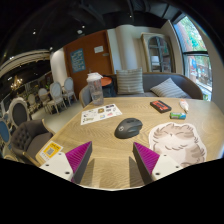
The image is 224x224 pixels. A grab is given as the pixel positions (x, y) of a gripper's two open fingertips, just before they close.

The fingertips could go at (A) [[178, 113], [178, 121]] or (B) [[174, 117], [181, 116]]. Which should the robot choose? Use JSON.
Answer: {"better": "A", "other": "too_narrow"}

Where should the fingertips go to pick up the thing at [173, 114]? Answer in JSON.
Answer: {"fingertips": [[168, 112], [176, 121]]}

